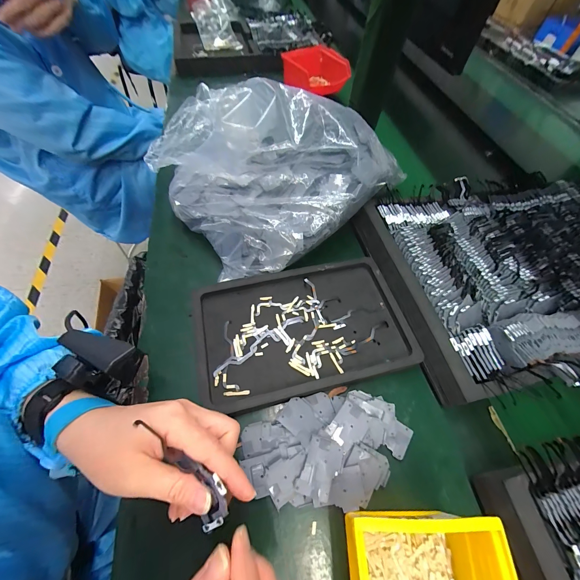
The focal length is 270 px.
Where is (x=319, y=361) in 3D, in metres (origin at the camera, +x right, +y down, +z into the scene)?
(0.034, 0.082, 0.304)

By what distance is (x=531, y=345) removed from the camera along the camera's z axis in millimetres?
290

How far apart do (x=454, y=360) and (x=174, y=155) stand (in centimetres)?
47.3

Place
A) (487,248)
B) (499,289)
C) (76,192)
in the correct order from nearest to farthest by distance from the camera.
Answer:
(499,289) → (487,248) → (76,192)

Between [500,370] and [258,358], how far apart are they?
0.843 feet

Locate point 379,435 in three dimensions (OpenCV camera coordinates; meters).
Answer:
(0.089, 0.146, 0.265)

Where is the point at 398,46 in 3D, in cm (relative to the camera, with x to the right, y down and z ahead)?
(16.4, -36.6, 39.9)

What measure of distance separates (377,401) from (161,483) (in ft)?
0.661

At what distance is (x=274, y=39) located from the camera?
1172 mm

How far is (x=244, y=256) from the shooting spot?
1.201 ft

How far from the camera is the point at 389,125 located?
65.6 centimetres

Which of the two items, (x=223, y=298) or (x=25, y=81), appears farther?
(x=25, y=81)

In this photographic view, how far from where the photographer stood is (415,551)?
228mm

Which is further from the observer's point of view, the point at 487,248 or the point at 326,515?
the point at 487,248

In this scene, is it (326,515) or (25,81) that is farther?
(25,81)

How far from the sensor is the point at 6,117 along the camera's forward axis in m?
0.615

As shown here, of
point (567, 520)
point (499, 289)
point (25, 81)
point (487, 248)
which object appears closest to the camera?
point (567, 520)

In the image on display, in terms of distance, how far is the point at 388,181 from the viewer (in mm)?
417

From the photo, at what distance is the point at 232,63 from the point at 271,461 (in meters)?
1.600

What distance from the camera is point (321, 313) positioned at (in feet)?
1.102

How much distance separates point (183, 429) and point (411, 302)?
0.862ft

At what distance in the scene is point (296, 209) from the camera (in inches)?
14.03

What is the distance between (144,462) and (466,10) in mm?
995
